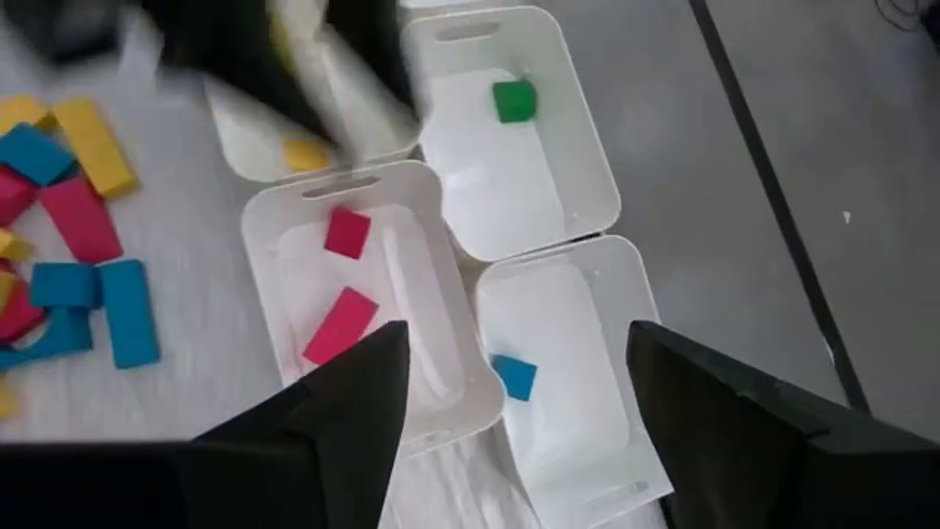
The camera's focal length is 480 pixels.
For alignment with the green block, how much vertical motion in the tool frame does the gripper need? Answer in a sentence.
The up/down move of the end effector in its own frame that lines it up with the green block is 4.2 cm up.
How much does the wrist need to advance for the fingertips to be even with the green block? Answer in a sentence.
For the fingertips to be even with the green block, the arm must advance 37.3 cm.
